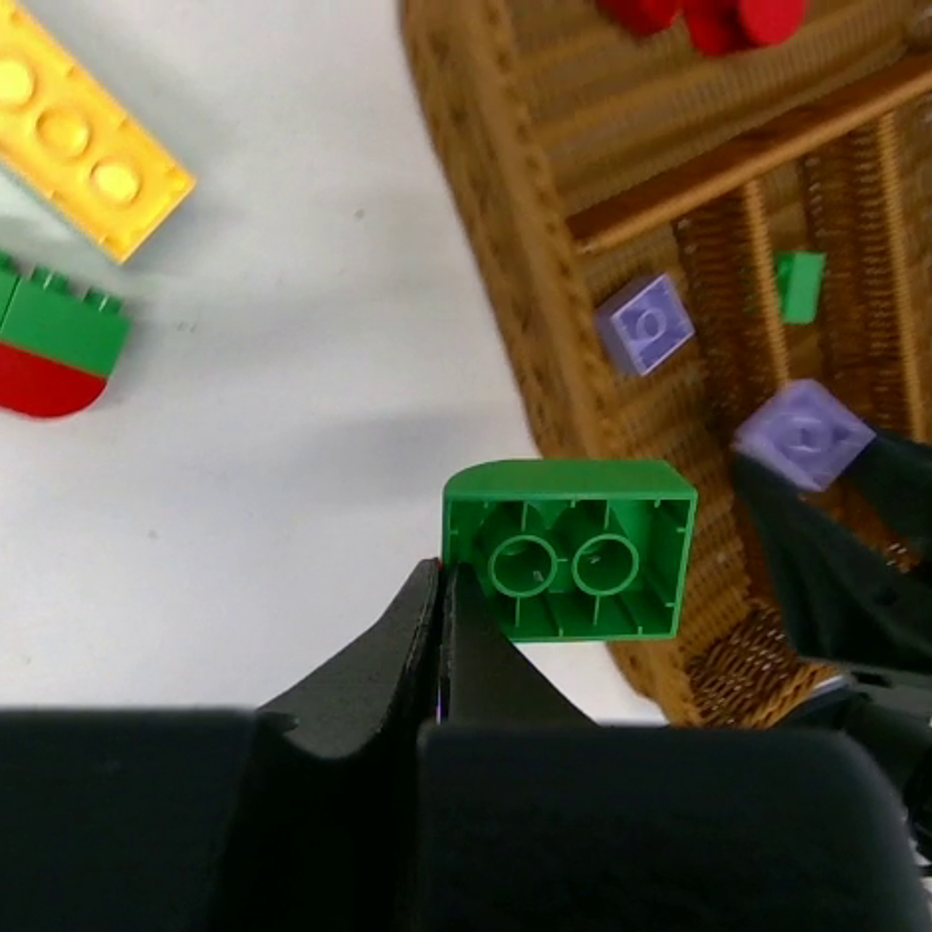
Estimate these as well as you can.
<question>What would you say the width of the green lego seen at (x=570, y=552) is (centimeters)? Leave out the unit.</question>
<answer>4.7</answer>
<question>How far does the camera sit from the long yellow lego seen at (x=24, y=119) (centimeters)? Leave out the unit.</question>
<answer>19.7</answer>
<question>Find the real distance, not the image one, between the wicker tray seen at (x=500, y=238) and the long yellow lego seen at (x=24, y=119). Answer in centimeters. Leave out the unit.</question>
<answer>15.6</answer>
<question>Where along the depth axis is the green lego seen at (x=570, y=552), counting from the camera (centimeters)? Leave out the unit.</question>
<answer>14.8</answer>
